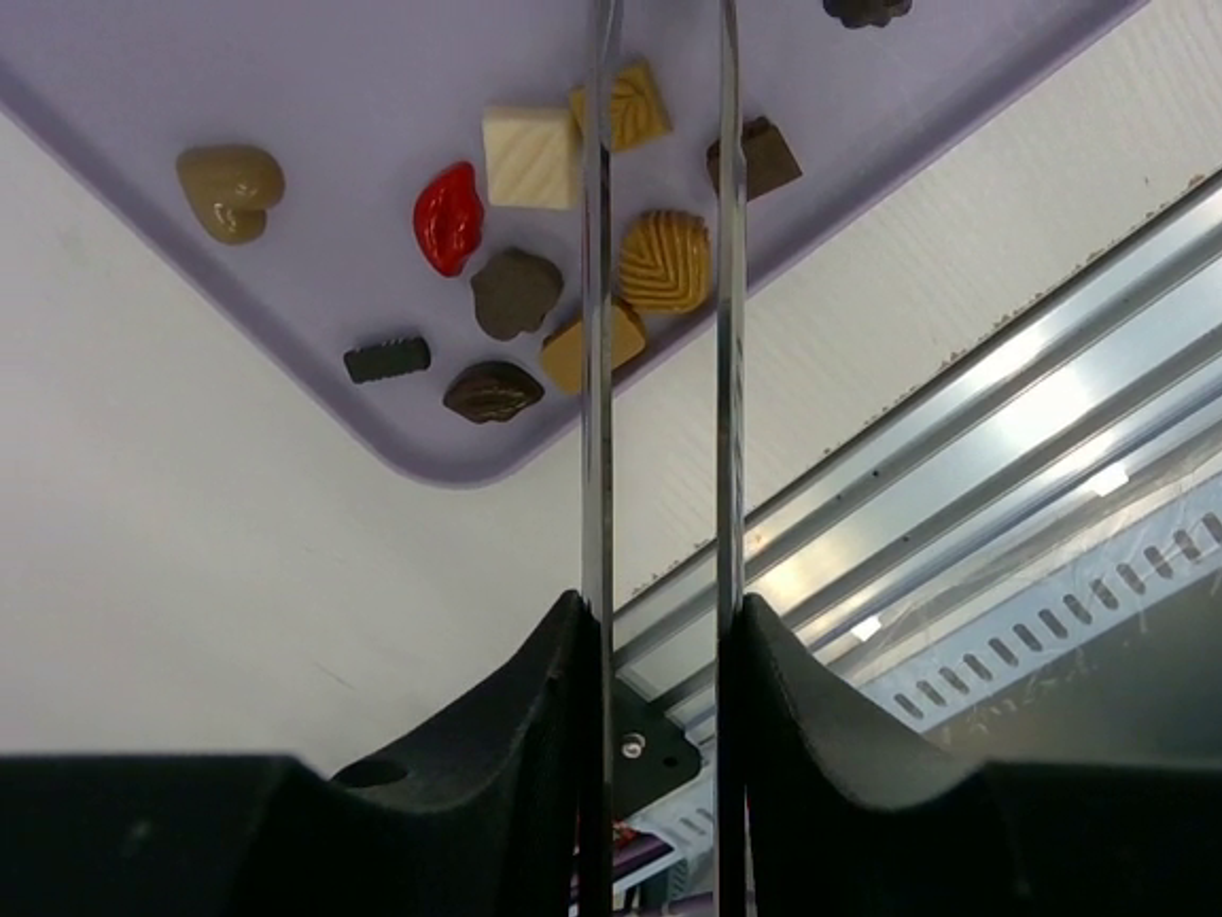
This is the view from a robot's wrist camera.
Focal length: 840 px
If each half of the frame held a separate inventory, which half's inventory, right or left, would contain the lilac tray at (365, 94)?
Left
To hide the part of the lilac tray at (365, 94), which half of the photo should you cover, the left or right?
Left
